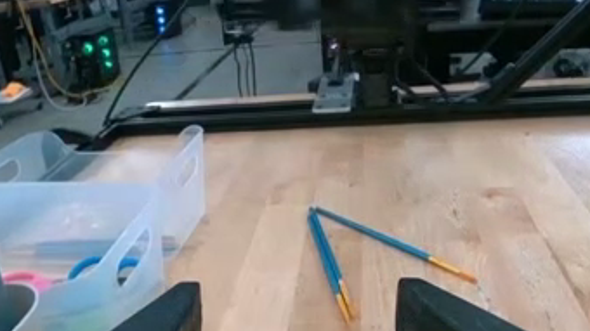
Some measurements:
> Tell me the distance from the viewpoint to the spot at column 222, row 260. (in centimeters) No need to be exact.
Close to 46 centimeters.
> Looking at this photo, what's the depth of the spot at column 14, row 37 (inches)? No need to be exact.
Around 168 inches.
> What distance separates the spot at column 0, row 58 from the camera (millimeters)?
Somewhere near 4149 millimeters.
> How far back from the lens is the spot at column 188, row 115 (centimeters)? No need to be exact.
That's 83 centimeters.
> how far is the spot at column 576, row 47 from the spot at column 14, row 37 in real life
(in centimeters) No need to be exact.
~439 centimeters
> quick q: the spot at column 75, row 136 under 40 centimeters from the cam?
Nope.
